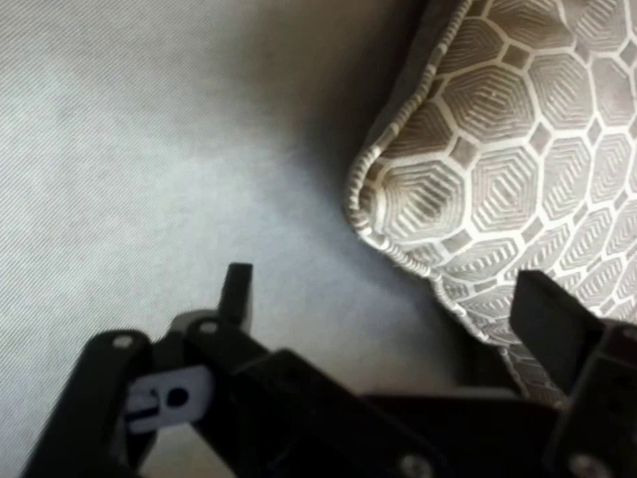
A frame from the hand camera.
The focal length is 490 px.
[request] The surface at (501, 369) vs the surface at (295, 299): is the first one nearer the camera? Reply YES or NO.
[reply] NO
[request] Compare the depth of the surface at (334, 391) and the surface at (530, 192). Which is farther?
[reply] The surface at (530, 192)
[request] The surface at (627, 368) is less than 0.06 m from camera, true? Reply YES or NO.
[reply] NO
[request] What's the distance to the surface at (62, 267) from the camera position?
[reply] 0.21 m
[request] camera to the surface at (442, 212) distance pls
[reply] 0.24 m
